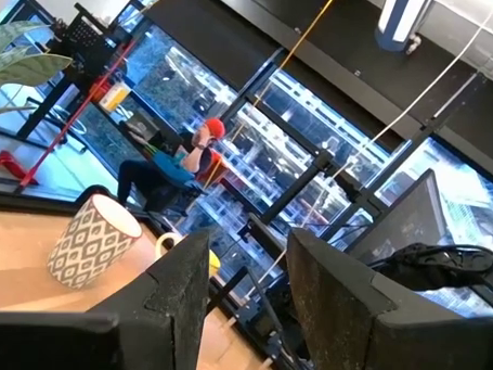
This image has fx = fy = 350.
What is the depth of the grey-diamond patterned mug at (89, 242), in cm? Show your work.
Real size ≈ 12.1 cm
Endpoints: (55, 277), (124, 208)
Size in pixels = sqrt((124 - 55)^2 + (277 - 208)^2) = 98 px
Depth = focal length * real size / size in pixels = 350 * 12.1 / 98 = 43.2 cm
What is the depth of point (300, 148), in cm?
326.2
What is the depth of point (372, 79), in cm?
302.5
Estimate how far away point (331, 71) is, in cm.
311.7
